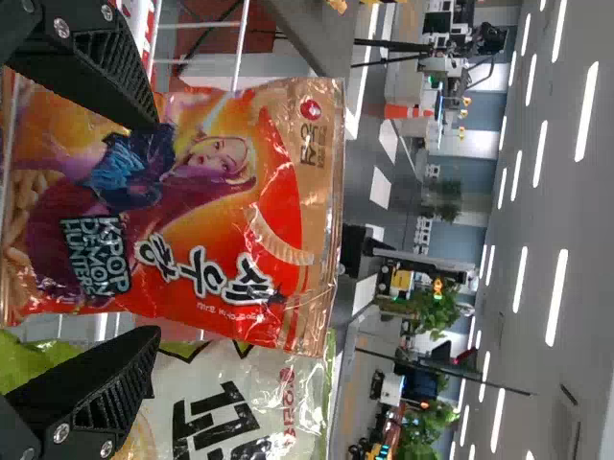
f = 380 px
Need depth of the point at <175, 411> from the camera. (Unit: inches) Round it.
Approximately 9 in.

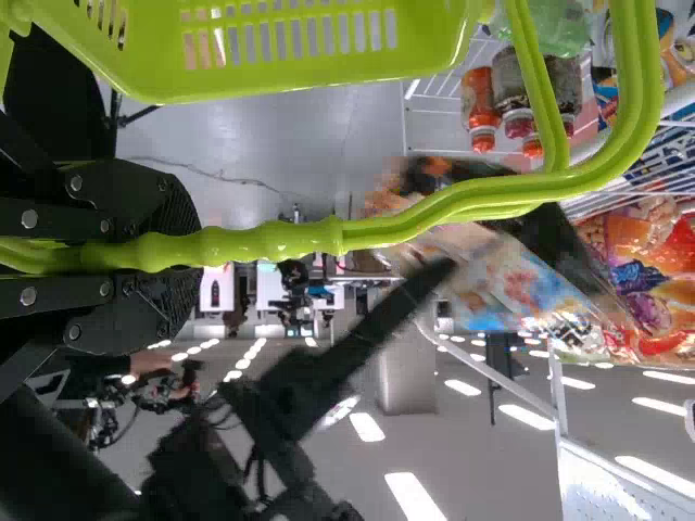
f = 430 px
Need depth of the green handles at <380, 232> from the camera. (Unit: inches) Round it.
Approximately 6 in.

